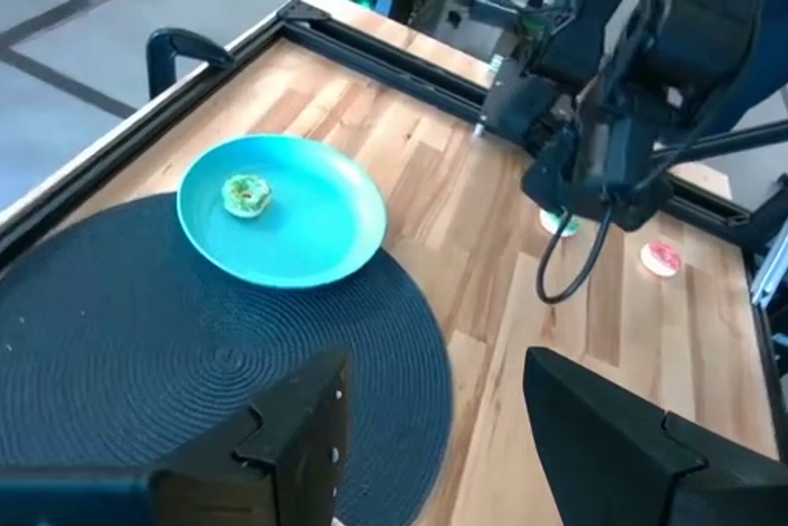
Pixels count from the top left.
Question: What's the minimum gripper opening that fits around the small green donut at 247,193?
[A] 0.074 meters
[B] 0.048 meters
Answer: B

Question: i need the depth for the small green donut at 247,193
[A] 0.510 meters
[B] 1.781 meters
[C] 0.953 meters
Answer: A

